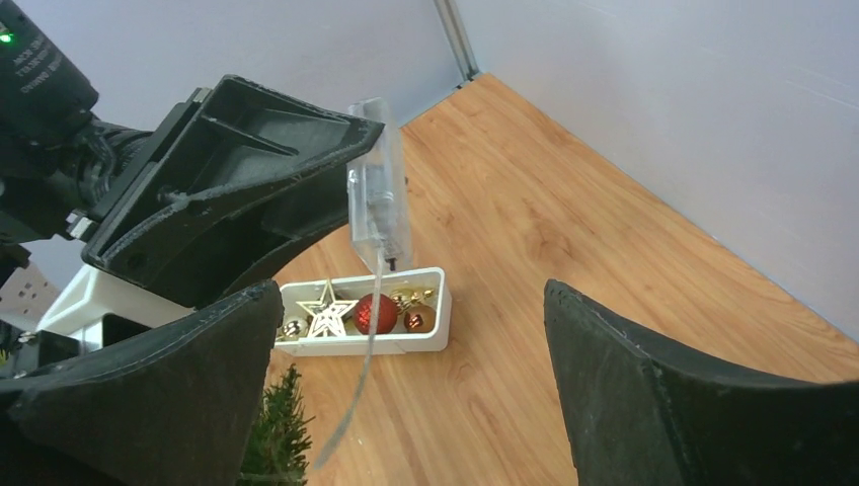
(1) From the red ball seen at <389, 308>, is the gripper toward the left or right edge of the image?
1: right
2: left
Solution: 1
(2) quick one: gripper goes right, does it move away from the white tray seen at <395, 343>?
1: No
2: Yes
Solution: 2
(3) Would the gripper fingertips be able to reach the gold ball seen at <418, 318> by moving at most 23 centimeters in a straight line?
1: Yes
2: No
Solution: 2
